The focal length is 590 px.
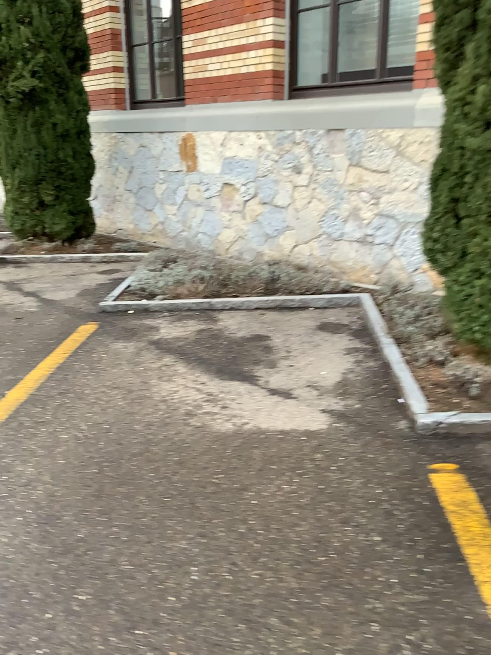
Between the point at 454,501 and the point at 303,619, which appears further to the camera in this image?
the point at 454,501

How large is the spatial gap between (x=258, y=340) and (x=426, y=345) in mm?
1256

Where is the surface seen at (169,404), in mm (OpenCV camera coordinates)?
(-430, 435, 3352)

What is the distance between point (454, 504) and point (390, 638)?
0.74 meters

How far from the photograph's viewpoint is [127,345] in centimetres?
432

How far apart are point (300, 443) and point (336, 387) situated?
2.21 feet

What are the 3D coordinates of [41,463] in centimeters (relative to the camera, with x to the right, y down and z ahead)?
(-96, 63, 278)

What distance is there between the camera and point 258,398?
3.37 m

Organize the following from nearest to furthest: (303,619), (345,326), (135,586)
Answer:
(303,619), (135,586), (345,326)

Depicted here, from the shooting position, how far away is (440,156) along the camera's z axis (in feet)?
10.0

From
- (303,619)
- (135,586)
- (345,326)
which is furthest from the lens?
(345,326)

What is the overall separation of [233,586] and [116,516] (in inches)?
24.5

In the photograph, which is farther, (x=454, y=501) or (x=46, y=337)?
(x=46, y=337)

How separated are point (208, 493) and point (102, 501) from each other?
1.44 ft

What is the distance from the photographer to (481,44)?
267 cm

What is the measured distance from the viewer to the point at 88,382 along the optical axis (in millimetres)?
3705

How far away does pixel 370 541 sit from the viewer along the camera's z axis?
7.07 feet

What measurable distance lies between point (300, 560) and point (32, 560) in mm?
958

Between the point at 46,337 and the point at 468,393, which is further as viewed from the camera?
the point at 46,337

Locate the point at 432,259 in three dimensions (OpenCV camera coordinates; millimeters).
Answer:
(1031, -377, 3256)

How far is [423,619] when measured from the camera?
180 cm

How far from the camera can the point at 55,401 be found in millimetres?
3448

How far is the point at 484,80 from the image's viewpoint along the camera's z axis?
8.91ft
